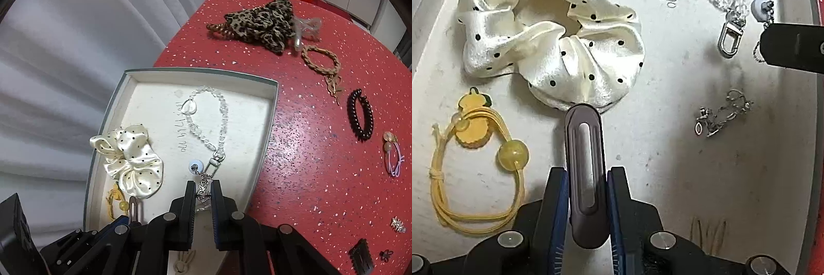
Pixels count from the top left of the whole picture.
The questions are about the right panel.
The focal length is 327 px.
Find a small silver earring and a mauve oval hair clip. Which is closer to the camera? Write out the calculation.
Small silver earring: pixel (723, 119), depth ~ 16.0 cm
Mauve oval hair clip: pixel (584, 177), depth ~ 12.7 cm
Compare the depths: 12.7 < 16.0
Closer: mauve oval hair clip
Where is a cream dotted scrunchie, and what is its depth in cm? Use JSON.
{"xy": [543, 18], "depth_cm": 14.6}
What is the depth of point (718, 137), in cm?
15.7
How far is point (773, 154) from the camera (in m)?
0.160
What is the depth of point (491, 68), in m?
0.135
